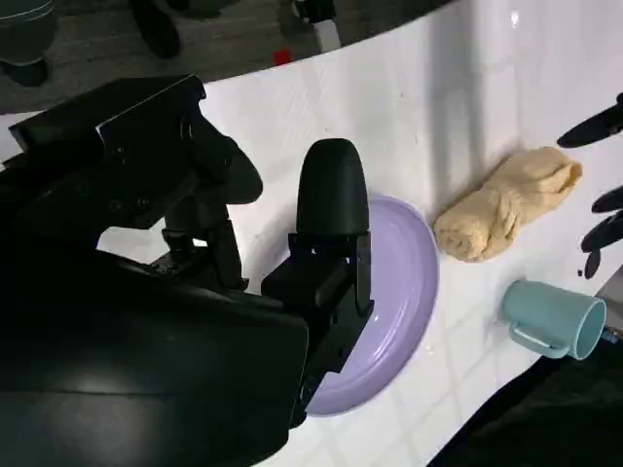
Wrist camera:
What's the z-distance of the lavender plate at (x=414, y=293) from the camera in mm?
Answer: 394
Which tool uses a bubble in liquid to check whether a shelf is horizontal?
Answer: A spirit level
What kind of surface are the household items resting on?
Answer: A shiny white tabletop
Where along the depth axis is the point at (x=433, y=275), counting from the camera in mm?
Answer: 384
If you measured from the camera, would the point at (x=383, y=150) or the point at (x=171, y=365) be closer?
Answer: point at (x=171, y=365)
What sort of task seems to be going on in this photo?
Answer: Robotic handling of household items
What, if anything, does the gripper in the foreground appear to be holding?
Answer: The gripper does not appear to be holding anything.
